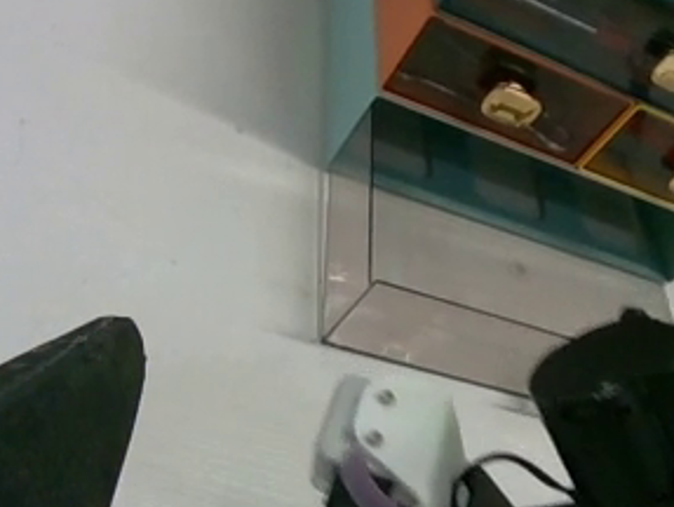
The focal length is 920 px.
**I want to know how far the surface at (174, 111) is from the camera. Report lengths in inches. Number only.**
24.9

**What depth would a depth sensor at the camera report for the surface at (351, 289) in inches? Number only.**
23.8

**Length of the straight line joining the surface at (172, 487) and the surface at (92, 454) in inches? Number only.**
13.8

**For the log: distance between the surface at (174, 111) and the surface at (64, 50) in inches? Number only.**
3.1

